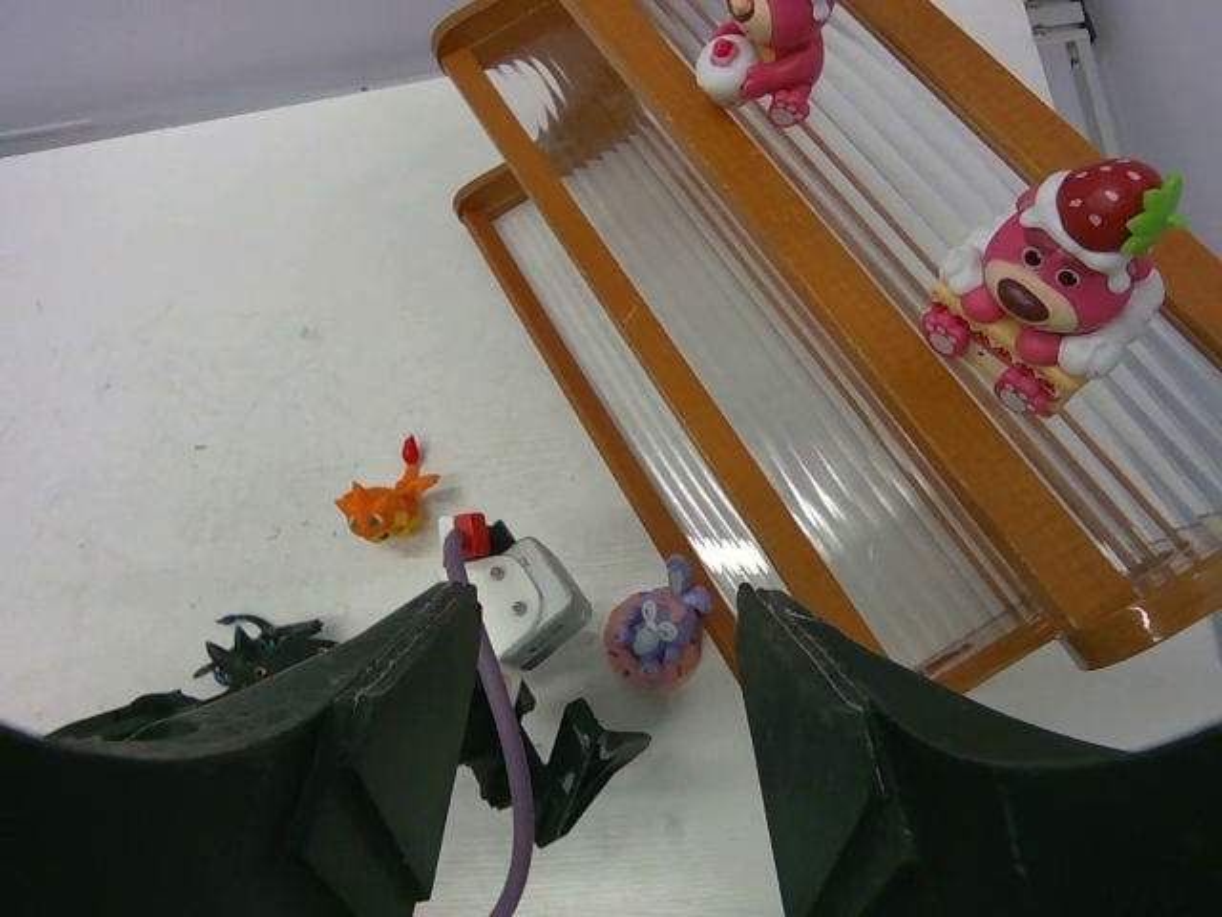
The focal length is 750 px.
Input: Compare the true physical dimensions of the small purple toy and the red strawberry near (1100, 195). Which is smaller?
Output: The red strawberry.
Input: In the wrist camera image, does the red strawberry near (1100, 195) need to be moved right or left to be at the small purple toy?
Output: Left.
Input: relative to the camera, is the small purple toy farther or closer than the red strawberry near (1100, 195)?
Output: Farther.
Input: To get the red strawberry near (1100, 195) onto the small purple toy, is the required image direction down or up?
Output: Down.
